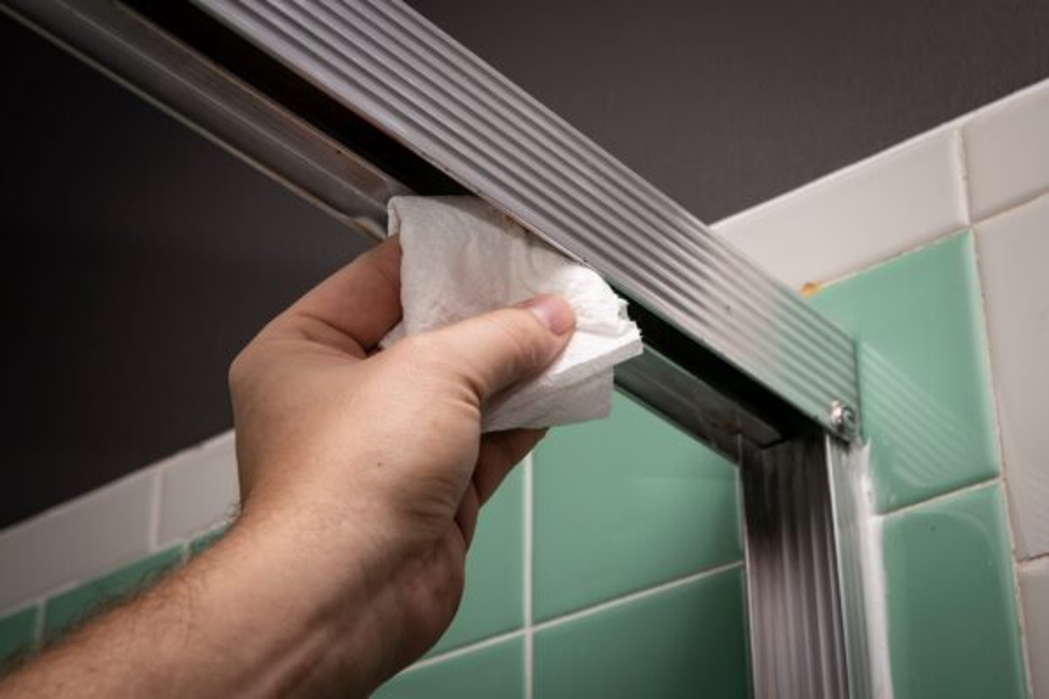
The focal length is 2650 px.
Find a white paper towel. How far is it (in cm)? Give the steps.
Location: (504, 276)
Opposite edges: (390, 200), (611, 392)
Span in the image = √((611 − 390)² + (392 − 200)²) = 293 px
Real span ≈ 11.1 cm
Depth = focal length × real span ÷ span in the image = 2650 × 11.1 ÷ 293 = 100.4 cm
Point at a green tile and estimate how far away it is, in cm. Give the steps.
Location: (922, 369)
Opposite edges: (911, 254), (932, 495)
Span in the image = √((932 − 911)² + (495 − 254)²) = 242 px
Real span ≈ 10.5 cm
Depth = focal length × real span ÷ span in the image = 2650 × 10.5 ÷ 242 = 115.0 cm
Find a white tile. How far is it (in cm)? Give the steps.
Location: (857, 214)
Opposite edges: (745, 252), (960, 173)
Span in the image = √((960 − 745)² + (252 − 173)²) = 229 px
Real span ≈ 10.5 cm
Depth = focal length × real span ÷ span in the image = 2650 × 10.5 ÷ 229 = 121.5 cm
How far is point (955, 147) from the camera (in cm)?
119.1
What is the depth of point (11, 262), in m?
1.359
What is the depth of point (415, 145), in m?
0.978
